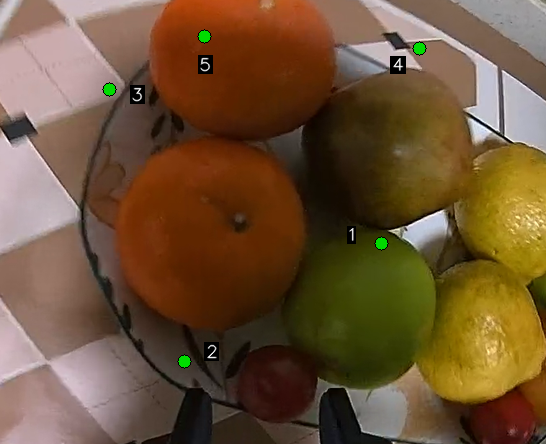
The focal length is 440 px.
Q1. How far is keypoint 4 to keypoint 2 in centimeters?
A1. 22.1

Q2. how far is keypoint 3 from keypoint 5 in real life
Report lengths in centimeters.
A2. 8.0

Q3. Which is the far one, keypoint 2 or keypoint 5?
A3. keypoint 2

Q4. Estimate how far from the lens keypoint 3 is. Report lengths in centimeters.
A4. 18.4

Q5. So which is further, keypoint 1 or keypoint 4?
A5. keypoint 4

